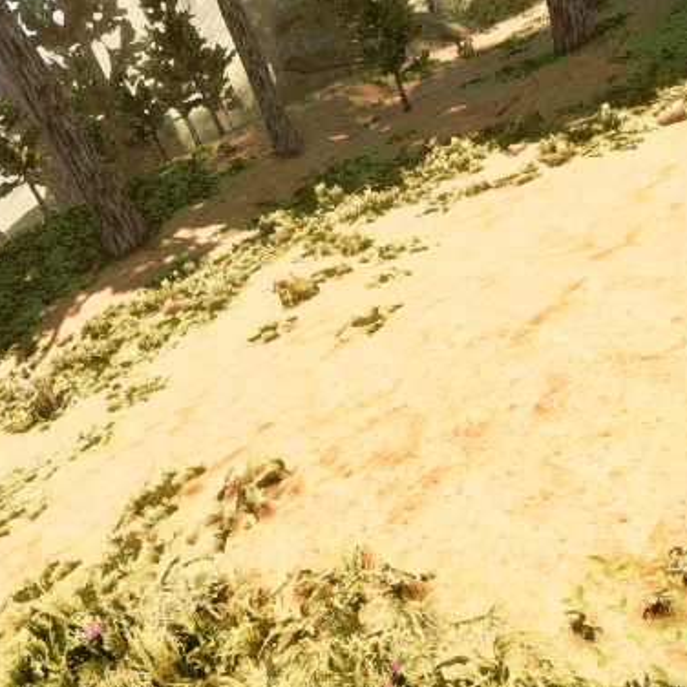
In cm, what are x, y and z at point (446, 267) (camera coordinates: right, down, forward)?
(136, -99, 802)

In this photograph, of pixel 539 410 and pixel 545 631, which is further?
pixel 539 410

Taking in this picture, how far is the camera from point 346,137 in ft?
57.1

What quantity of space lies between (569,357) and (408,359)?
1429 millimetres

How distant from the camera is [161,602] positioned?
12.1 ft

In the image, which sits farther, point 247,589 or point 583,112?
point 583,112

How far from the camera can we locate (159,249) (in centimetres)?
1470

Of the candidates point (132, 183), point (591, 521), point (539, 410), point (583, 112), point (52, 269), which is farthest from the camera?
point (132, 183)

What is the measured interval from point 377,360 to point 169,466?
7.45ft

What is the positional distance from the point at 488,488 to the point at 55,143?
49.2ft

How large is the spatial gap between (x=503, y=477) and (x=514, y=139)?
11.0m

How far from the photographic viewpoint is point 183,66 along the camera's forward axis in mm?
22777

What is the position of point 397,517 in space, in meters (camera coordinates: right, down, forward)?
(0.32, 1.06, 3.50)

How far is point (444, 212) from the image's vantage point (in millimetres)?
10400

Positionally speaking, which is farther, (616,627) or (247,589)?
(247,589)

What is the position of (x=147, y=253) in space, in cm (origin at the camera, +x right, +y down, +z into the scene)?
(-506, -228, 1483)

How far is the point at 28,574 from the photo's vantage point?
4.85 metres

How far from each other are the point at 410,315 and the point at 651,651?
4.30 meters

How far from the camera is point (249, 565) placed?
143 inches

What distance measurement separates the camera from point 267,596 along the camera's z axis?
10.9 ft

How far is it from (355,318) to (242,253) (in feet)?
21.6

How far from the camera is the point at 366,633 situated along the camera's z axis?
9.28 feet

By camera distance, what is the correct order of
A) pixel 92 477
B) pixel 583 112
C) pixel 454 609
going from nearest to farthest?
pixel 454 609, pixel 92 477, pixel 583 112
